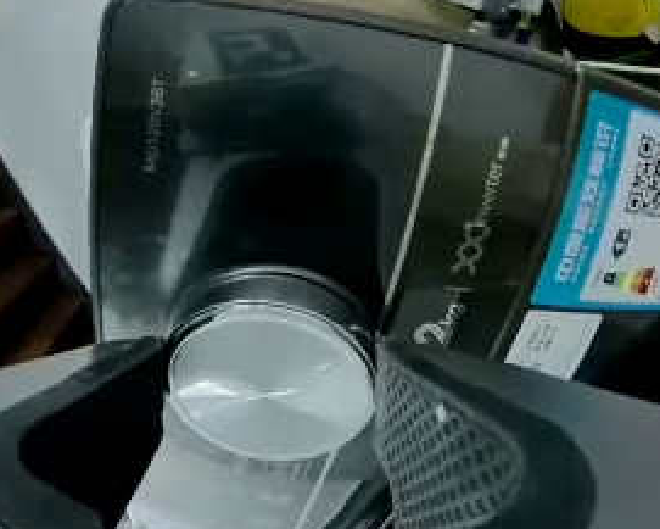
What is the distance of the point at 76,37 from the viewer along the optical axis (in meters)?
1.152

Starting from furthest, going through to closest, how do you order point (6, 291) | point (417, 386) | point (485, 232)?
point (6, 291) → point (485, 232) → point (417, 386)

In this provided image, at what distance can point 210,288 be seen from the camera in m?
0.098

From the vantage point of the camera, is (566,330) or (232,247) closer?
(232,247)

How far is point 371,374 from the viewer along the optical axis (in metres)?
0.101

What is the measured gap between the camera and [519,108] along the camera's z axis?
0.091 m

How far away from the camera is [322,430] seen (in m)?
0.109

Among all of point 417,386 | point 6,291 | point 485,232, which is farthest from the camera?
point 6,291

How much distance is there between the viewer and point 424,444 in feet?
0.272

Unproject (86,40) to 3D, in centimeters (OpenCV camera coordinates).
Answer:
(-105.5, -93.8, 116.9)

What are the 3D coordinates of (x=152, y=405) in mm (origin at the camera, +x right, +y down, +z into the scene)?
(-43, 38, 88)

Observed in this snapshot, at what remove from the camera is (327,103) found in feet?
0.300

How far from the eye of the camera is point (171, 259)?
99mm

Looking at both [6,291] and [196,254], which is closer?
[196,254]

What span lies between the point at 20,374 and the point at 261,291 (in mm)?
59

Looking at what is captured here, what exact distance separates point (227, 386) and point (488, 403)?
0.064 meters

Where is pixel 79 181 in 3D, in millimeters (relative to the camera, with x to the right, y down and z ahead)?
(-1135, -330, 1400)

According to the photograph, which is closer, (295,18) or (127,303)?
(295,18)

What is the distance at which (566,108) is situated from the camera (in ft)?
0.301

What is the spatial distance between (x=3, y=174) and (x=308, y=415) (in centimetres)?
192.3

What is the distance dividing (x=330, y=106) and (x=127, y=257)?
73 mm

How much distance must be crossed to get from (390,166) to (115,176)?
79mm
